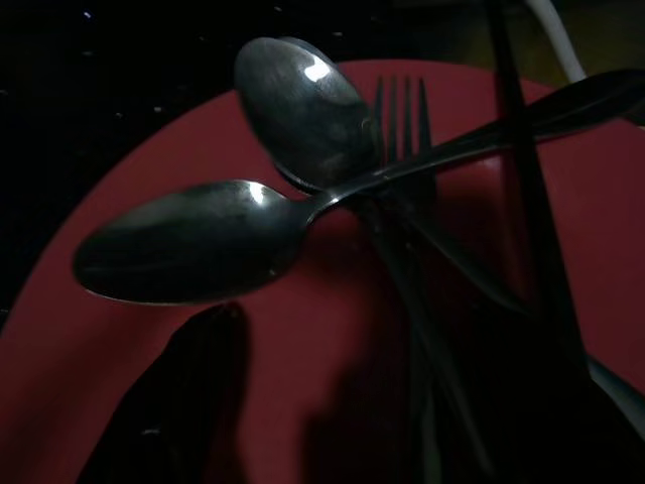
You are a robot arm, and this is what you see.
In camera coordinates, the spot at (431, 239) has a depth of 0.106 m.
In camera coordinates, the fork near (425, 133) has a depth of 0.120 m.
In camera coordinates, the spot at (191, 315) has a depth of 0.106 m.
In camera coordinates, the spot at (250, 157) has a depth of 0.129 m.
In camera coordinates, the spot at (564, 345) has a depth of 0.094 m.
